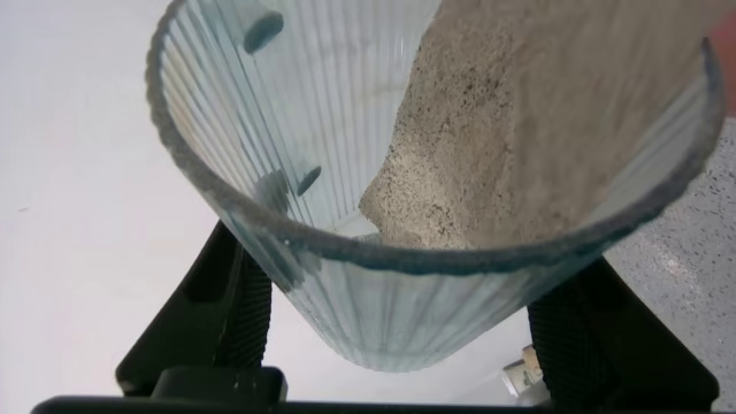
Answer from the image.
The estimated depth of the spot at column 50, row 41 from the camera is 9.1 inches.
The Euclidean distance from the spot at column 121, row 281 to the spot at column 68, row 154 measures 5.5 inches.
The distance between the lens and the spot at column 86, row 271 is 13.4 inches.
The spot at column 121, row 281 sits 14.1 inches from the camera.
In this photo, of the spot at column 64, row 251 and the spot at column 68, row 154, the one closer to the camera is the spot at column 68, row 154.
